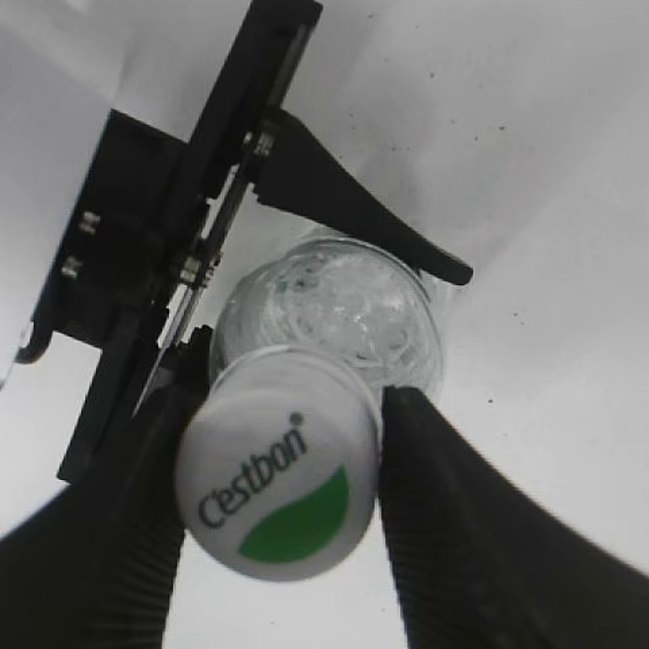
What's the range from the camera to the white cap (mm)? Leave out the unit. 88
